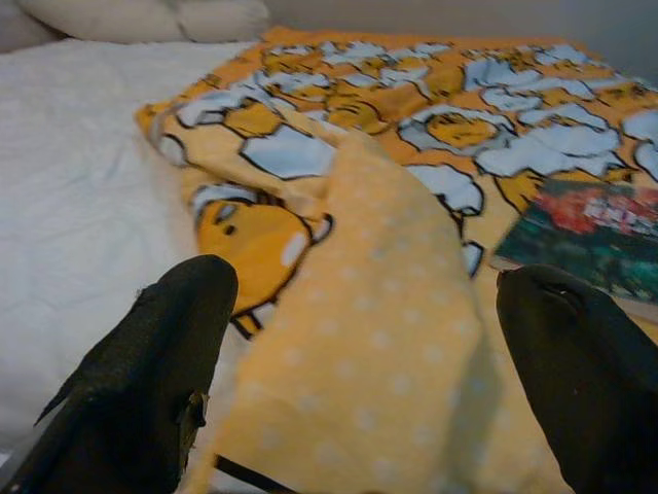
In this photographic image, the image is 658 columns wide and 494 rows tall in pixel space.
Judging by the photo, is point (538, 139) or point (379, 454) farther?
point (538, 139)

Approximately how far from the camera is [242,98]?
514 mm

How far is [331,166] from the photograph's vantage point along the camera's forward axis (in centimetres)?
42.9

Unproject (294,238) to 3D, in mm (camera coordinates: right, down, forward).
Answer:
(-33, -8, 369)

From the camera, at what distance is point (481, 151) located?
0.560m

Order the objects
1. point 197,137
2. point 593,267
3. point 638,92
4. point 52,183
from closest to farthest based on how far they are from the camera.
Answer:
point 593,267, point 197,137, point 52,183, point 638,92

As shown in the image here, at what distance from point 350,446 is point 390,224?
0.532ft

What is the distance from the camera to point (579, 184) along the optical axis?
477mm

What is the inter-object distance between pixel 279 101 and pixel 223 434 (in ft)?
1.976

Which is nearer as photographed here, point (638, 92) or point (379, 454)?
point (379, 454)

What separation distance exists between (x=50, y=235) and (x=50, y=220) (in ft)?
0.100

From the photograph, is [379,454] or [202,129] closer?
[379,454]

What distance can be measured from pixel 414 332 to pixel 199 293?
185 millimetres

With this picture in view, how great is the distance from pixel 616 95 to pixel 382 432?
0.792 meters

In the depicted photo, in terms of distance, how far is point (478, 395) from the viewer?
27.5cm

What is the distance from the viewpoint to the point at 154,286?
0.265ft

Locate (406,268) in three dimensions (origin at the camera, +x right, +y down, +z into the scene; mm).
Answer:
(51, 14, 286)

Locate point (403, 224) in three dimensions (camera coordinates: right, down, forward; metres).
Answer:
(0.055, -0.018, 0.324)

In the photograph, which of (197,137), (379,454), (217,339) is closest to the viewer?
(217,339)

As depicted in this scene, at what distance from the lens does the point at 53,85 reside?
873 millimetres

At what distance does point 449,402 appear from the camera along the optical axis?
228mm

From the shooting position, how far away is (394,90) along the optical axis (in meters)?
0.708

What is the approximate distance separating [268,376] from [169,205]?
330 millimetres
